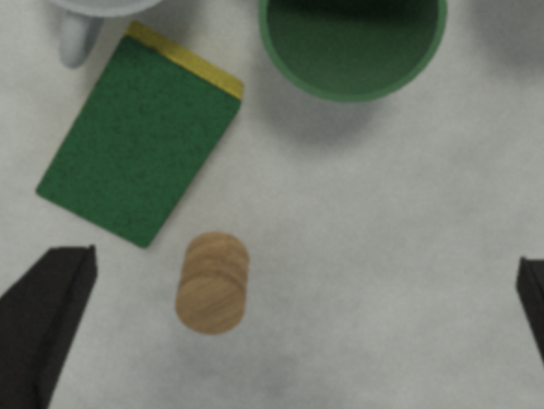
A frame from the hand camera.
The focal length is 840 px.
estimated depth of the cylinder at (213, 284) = 42 centimeters
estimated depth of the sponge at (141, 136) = 39 centimeters
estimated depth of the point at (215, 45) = 40 centimeters
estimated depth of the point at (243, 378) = 50 centimeters
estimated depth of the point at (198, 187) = 44 centimeters
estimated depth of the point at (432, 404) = 51 centimeters
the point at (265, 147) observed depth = 42 centimeters
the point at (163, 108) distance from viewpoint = 38 centimeters
